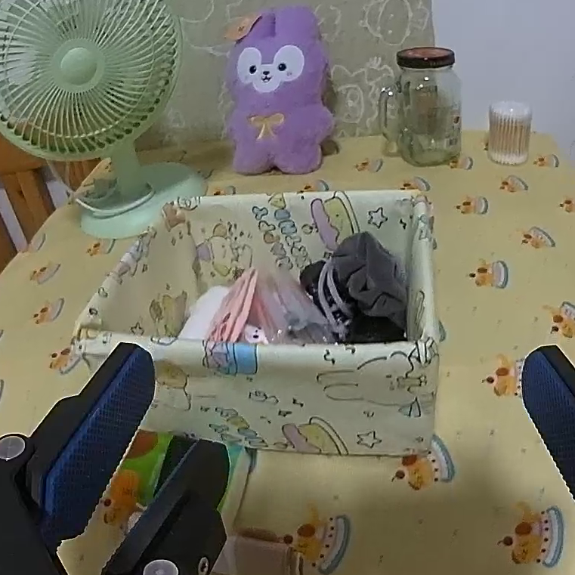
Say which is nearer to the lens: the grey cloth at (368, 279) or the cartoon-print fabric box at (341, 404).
Looks like the cartoon-print fabric box.
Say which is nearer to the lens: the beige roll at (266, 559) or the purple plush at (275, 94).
Looks like the beige roll.
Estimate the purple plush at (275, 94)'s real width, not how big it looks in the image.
Approximately 123 millimeters.
